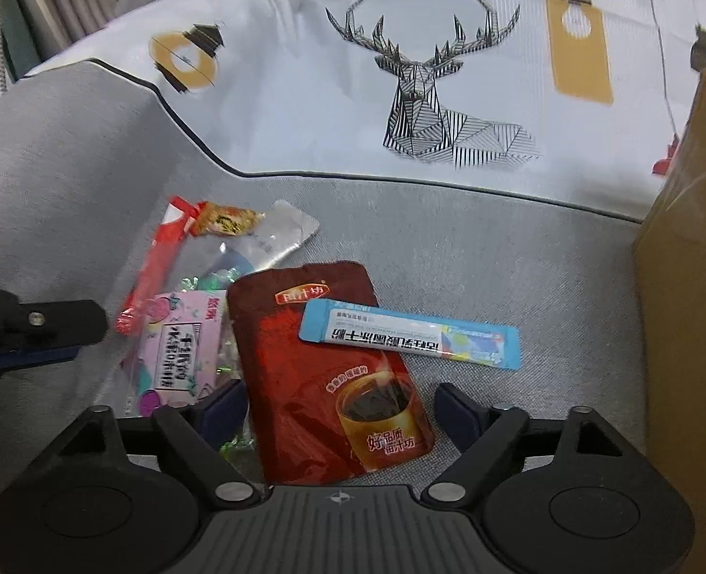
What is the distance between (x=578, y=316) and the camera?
16.8 cm

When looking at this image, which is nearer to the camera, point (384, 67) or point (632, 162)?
point (632, 162)

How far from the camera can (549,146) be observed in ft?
0.790

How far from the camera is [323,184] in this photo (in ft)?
0.828

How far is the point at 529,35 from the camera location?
0.798ft

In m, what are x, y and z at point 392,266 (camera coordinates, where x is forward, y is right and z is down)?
(0.204, 0.022, -0.012)

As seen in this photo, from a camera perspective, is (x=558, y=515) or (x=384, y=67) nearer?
(x=558, y=515)

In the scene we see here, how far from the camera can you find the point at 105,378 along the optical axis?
189 mm

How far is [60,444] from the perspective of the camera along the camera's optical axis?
59 mm

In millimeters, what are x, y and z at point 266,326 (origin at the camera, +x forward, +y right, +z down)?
(170, -42, 19)

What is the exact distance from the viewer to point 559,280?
18.2 centimetres

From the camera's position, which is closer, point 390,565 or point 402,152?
point 390,565

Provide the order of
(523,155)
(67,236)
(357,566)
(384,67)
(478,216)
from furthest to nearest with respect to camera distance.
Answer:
(384,67) → (523,155) → (478,216) → (67,236) → (357,566)

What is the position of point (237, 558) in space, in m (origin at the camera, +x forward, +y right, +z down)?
(0.038, -0.016, 0.038)

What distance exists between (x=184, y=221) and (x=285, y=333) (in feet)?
0.435

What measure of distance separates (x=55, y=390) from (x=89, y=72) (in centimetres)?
20.5

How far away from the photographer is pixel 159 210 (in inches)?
8.84

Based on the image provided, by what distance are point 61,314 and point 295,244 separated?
0.460 ft

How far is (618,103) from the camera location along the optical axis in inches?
8.99

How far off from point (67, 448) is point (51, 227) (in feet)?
0.488

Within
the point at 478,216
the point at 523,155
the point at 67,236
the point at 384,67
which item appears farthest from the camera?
the point at 384,67

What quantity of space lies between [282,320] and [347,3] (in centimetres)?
32.7
